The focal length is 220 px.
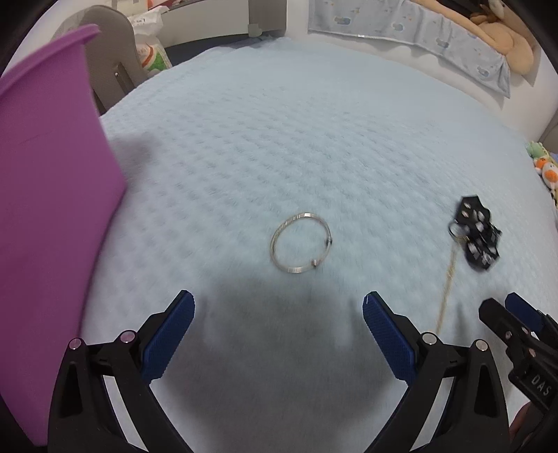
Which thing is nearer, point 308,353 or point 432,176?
point 308,353

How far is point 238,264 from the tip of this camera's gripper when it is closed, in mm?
38

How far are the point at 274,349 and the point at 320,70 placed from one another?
0.543 metres

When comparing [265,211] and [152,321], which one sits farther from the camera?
[265,211]

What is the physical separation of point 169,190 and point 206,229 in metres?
0.067

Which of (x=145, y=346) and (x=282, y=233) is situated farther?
(x=282, y=233)

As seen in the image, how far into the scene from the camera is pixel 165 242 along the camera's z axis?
159 millimetres

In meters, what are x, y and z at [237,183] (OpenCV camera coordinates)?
(-0.039, -0.046, 0.192)

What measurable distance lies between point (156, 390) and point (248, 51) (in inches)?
32.46

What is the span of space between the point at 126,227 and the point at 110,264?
0.129 ft

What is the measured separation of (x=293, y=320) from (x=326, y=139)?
0.200m

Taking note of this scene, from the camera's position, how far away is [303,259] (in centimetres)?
15.4

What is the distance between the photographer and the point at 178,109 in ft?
0.917

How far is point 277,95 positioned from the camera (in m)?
0.296

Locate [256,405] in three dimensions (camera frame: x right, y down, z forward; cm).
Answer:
(-1.4, 10.7, 10.1)

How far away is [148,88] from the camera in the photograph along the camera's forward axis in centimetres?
35.6

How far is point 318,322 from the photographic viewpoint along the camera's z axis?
5.15 inches

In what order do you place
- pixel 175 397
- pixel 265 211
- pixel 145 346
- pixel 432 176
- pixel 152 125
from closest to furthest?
1. pixel 145 346
2. pixel 175 397
3. pixel 265 211
4. pixel 432 176
5. pixel 152 125

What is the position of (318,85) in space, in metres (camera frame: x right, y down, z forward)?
(0.074, -0.277, 0.328)

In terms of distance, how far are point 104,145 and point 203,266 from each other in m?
0.154

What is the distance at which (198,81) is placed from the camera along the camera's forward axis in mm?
352

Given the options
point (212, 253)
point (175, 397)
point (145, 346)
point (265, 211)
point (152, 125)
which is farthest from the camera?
point (152, 125)

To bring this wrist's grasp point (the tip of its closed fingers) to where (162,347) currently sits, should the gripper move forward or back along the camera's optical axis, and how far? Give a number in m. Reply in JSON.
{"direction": "back", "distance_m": 0.058}

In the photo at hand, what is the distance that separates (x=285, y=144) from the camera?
0.223m

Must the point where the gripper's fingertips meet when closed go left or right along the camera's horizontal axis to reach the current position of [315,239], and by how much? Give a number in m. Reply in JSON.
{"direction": "right", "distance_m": 0.028}

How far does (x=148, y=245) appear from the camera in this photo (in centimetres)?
15.7

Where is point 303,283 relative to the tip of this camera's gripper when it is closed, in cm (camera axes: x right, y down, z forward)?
(1.7, 0.0, 1.4)
